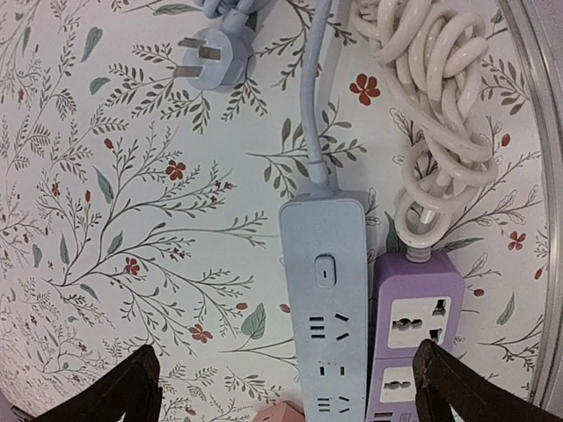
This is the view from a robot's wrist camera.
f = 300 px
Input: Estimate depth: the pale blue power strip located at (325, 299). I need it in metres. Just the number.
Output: 0.157
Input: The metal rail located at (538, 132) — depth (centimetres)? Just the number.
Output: 13.4
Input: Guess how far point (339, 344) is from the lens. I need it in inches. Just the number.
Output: 6.4
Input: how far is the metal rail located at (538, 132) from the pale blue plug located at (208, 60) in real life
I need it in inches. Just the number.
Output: 7.9
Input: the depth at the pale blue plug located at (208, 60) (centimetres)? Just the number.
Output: 14.4
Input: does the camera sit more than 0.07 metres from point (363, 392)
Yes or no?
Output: Yes.
